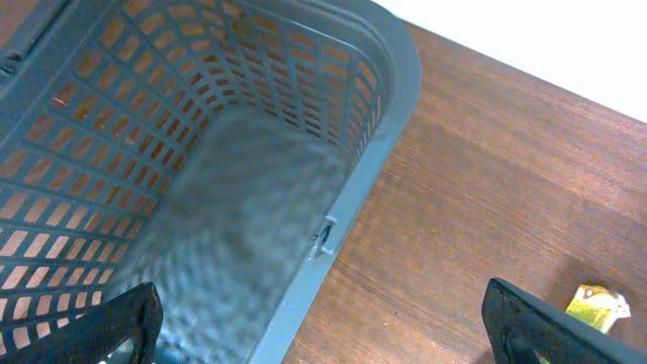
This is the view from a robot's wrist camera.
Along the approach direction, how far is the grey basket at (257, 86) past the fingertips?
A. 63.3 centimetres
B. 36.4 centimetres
B.
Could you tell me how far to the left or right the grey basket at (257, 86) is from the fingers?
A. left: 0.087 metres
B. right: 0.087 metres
A.
